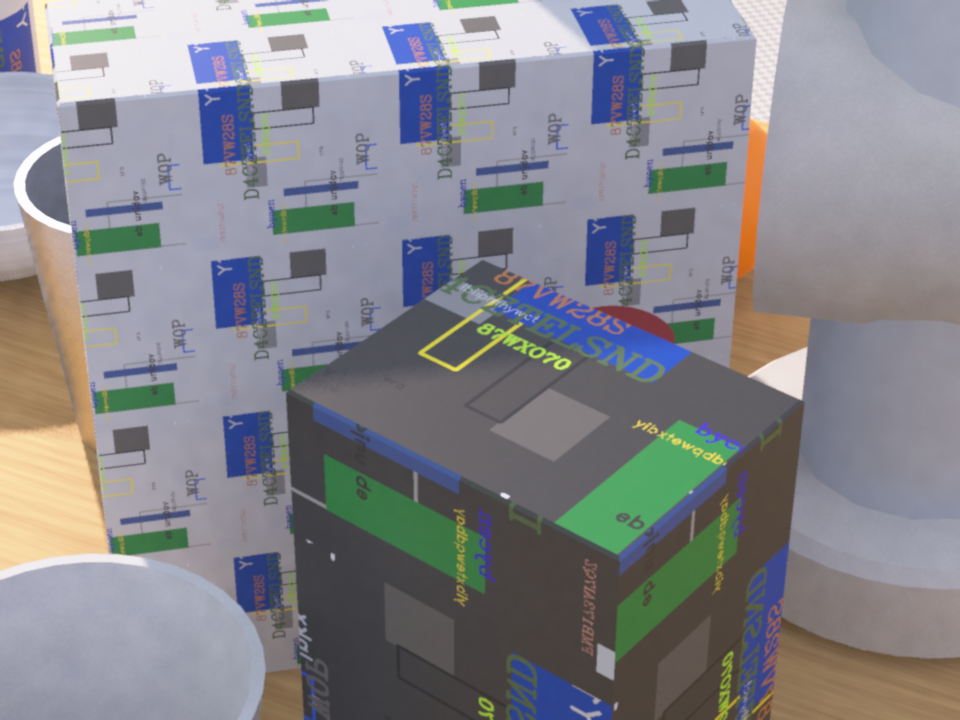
Q1. What's the straight distance from pixel (170,605) over to pixel (205,271)? Measure in inches. Answer in a sentence.
A1. The segment joining pixel (170,605) and pixel (205,271) has a length of 3.4 in.

Q2. What's the distance from my viewpoint to pixel (170,605)? Measure in inches. Answer in a sentence.
A2. From the look of it, pixel (170,605) is 22.3 in from the camera.

Q3. Compute the depth of pixel (15,260) in camera coordinates. Measure in inches. Answer in a sentence.
A3. In camera coordinates, pixel (15,260) has a depth of 31.9 in.

